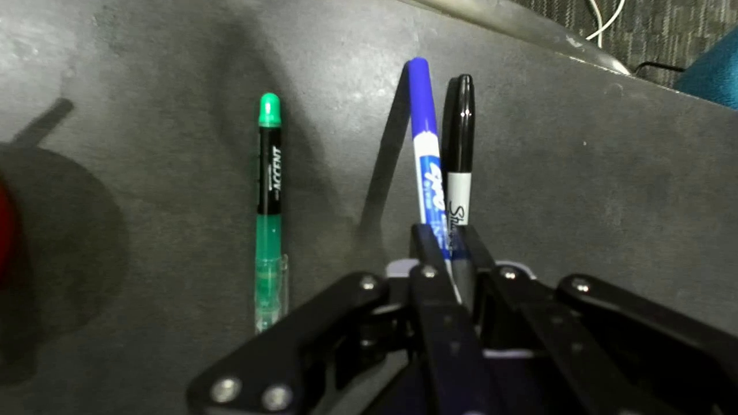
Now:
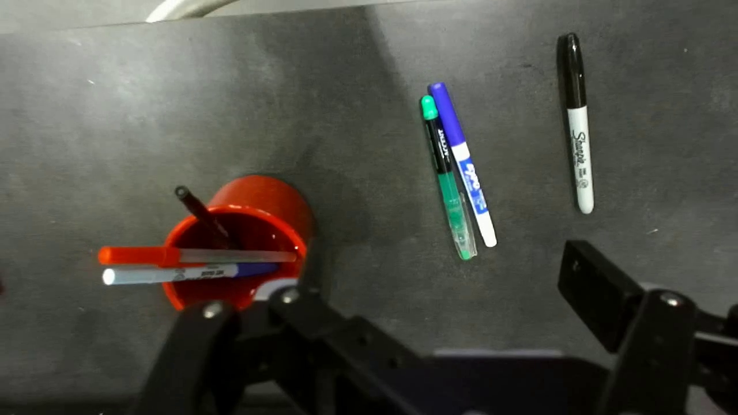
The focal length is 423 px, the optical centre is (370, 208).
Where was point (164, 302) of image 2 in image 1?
out of view
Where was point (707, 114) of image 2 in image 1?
[598, 227]
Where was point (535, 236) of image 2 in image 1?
hidden
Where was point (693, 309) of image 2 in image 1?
on the gripper
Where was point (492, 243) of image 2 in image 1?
hidden
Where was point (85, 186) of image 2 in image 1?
out of view
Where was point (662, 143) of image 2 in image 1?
[549, 250]
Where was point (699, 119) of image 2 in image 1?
[590, 230]
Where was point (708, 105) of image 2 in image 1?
[600, 216]
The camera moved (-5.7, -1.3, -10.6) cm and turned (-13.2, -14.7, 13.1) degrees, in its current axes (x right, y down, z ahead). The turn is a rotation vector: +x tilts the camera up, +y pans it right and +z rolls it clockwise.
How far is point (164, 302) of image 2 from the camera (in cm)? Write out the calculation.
Same point in image 1: out of view, so can't triangulate
Estimated depth ≈ 35.0 cm
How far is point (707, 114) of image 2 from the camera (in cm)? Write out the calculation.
Same point in image 1: (598, 227)
Lens distortion: small
Without the rotation = (598, 227) rotated by (13.2, 14.7, -13.1) degrees = (762, 42)
Disparity in y = 42 - 114 = -72 px
Pixels from centre = 42 - 208 = -166 px
Depth = (focal length · move down - pixels from centre · move ahead) / disparity = (423 · (-1.3) - (-166) · (-10.6)) / (-72) = (-549.9 - 1759.6) / (-72) = -2309.5 / (-72) = 32.1 cm
